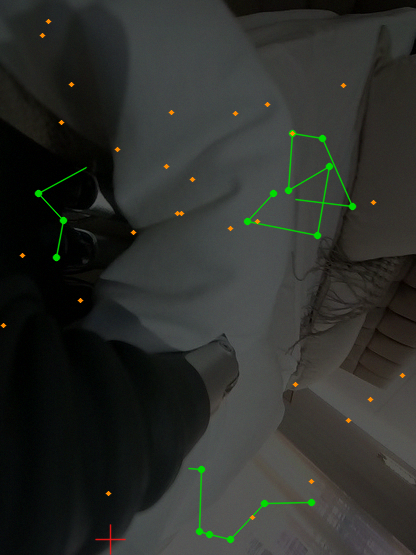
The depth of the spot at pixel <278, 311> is 0.829 meters.
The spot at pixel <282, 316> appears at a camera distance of 0.854 meters.
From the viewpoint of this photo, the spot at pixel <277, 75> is 0.421 meters away.
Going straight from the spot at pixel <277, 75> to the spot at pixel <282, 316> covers 0.640 meters.
